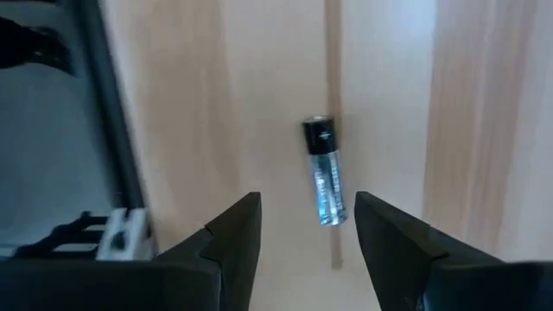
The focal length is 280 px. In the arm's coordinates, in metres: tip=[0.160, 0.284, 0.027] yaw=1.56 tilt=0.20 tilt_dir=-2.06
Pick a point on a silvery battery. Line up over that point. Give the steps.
Silvery battery: at (320, 132)
Going straight down, the gripper lands at: (310, 187)
Gap right in the picture ≈ 0.003 m
Gap up in the picture ≈ 0.025 m
Picture right, in the arm's axes = (cos(yaw), sin(yaw)) = (cos(1.56), sin(1.56)) = (0.011, 1.000)
Picture up, in the arm's axes = (-sin(yaw), cos(yaw)) = (-1.000, 0.011)
Move = gap right * picture right + gap up * picture up = 0.003 * (0.011, 1.000) + 0.025 * (-1.000, 0.011) = (-0.025, 0.003) m
New position = tip + move = (0.160, 0.284) + (-0.025, 0.003) = (0.135, 0.287) m
Distance to move = sqrt((-0.025)^2 + 0.003^2) = 0.025 m
Lined up to begin with (within 0.02 m)? 0.025 >= 0.02, so no
